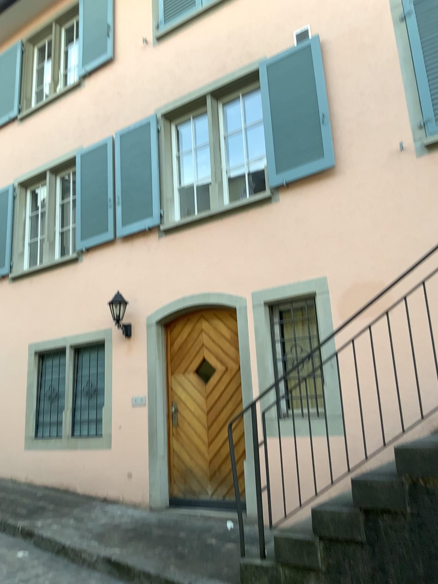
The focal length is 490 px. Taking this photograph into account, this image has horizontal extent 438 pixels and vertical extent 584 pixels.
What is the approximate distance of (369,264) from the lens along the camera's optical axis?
4.32 m

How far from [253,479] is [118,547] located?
1.42 metres

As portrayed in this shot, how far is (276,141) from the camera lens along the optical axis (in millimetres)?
4902

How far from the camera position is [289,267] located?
475cm

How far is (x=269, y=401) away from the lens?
4.61 meters

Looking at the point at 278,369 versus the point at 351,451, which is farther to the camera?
the point at 278,369

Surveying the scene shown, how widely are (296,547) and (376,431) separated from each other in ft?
4.42

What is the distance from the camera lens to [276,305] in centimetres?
490

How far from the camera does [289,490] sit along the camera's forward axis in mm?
4312

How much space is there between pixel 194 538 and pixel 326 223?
9.90ft

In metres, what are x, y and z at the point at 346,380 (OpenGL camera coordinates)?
(1.10, -0.79, -4.25)

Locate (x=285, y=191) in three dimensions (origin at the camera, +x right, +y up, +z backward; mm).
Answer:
(653, 988, -4895)

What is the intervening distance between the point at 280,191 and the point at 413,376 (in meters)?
2.16

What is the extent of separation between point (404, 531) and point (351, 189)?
290cm

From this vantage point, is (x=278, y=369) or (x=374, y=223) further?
(x=278, y=369)

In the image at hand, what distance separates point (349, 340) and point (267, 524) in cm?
173

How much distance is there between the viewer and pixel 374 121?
4496 millimetres

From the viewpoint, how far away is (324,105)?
4.76 m

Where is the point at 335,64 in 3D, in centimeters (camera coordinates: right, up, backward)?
(112, 219, -473)

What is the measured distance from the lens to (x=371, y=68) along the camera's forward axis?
4.55 m
